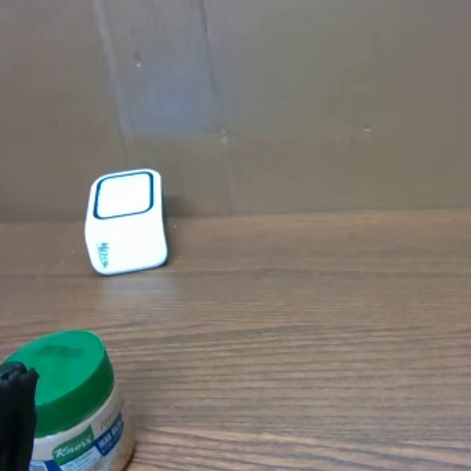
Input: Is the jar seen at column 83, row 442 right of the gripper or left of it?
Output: Left, I think.
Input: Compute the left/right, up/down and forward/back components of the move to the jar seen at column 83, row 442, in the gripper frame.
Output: It's 4.3 inches to the left, 6.0 inches down and 4.3 inches forward.
